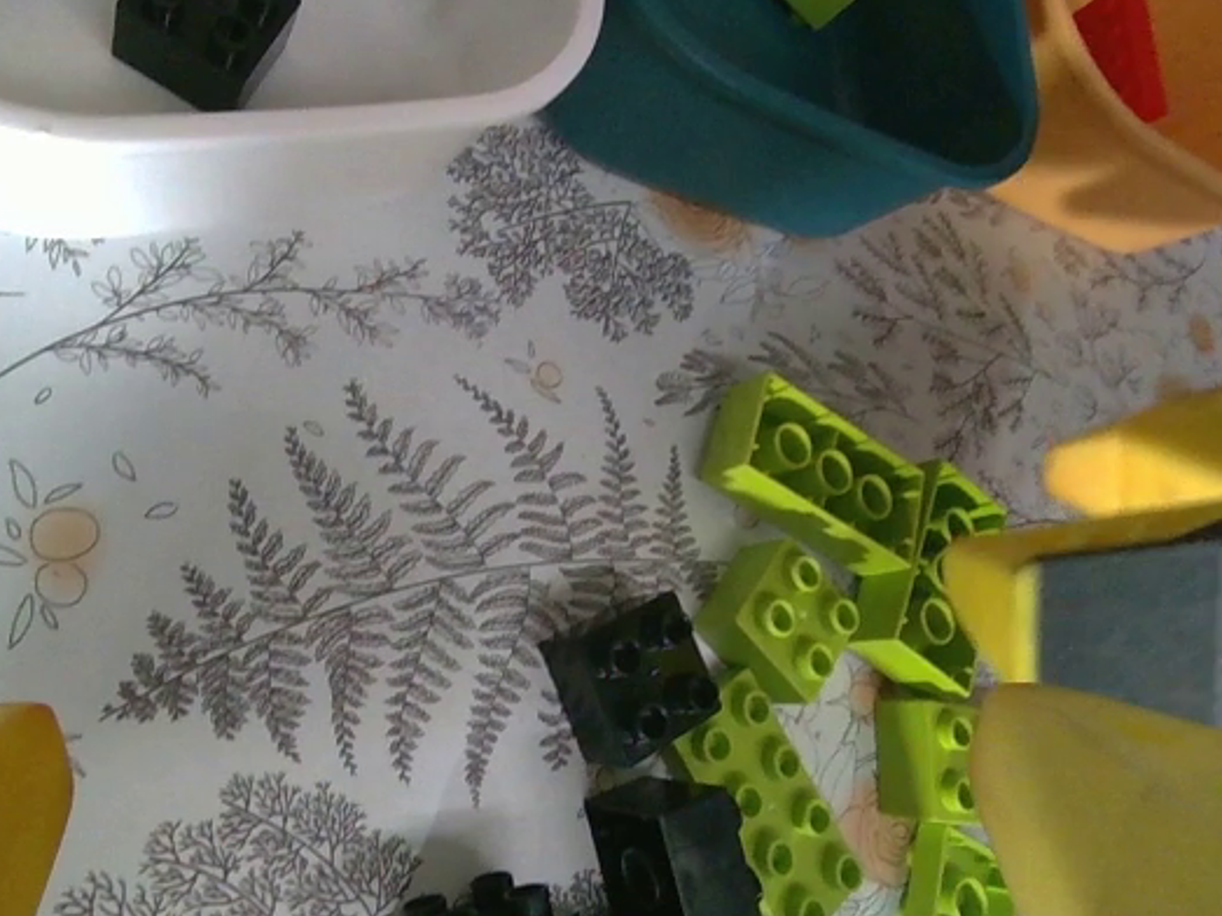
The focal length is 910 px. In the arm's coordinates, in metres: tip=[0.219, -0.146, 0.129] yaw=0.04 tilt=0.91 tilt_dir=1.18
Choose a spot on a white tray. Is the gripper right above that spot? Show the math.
White tray: at (454, 19)
Spot straight below the gripper: (259, 742)
Offset right in the picture ≈ 0.033 m
Offset up in the picture ≈ 0.186 m
Picture right, in the arm's axes = (cos(yaw), sin(yaw)) = (cos(0.04), sin(0.04)) = (0.999, 0.040)
Picture up, in the arm's axes = (-sin(yaw), cos(yaw)) = (-0.040, 0.999)
Move = offset right × picture right + offset up × picture up = 0.033 × (0.999, 0.040) + 0.186 × (-0.040, 0.999) = (0.026, 0.187) m
Target = tip + move = (0.219, -0.146) + (0.026, 0.187) = (0.245, 0.041) m
Distance to move = √(0.026² + 0.187²) = 0.189 m
Lined up (within 0.02 m)? 0.189 ≥ 0.02, so no
